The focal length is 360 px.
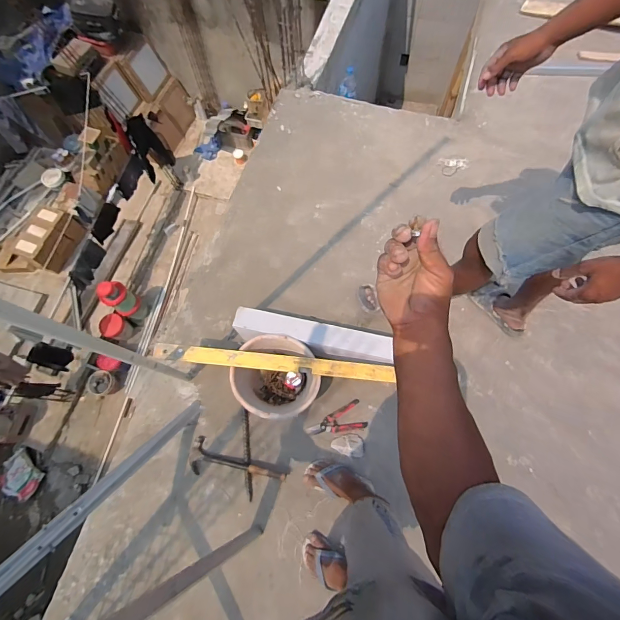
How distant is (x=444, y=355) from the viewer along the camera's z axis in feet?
1.265

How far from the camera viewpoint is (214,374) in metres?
1.378

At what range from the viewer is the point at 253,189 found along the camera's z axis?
1.723 m

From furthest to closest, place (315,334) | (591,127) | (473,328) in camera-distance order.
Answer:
(473,328)
(315,334)
(591,127)

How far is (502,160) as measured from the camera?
1726mm

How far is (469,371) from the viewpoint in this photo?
1.430 metres

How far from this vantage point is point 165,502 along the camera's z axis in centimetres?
125.9

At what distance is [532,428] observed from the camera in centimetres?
129.7

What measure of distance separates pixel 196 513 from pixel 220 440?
0.243 meters

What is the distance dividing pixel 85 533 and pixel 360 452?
96.9cm

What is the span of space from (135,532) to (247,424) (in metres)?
0.508

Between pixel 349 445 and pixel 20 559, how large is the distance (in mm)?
909

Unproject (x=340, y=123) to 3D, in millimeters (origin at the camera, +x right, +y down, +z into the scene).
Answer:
(154, -933, 1825)

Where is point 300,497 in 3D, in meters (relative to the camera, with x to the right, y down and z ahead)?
(-0.031, 0.637, 1.237)

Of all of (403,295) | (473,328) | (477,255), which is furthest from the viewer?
(473,328)

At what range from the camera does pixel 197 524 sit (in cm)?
120.7

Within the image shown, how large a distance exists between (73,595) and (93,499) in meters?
0.552

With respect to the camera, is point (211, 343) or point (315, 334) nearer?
point (315, 334)

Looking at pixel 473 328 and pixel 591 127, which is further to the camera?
pixel 473 328

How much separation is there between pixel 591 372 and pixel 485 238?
93.2 cm

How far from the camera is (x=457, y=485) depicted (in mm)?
356

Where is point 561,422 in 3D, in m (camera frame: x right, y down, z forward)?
(0.881, 0.396, 1.278)

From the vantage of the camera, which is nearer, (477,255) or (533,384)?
(477,255)
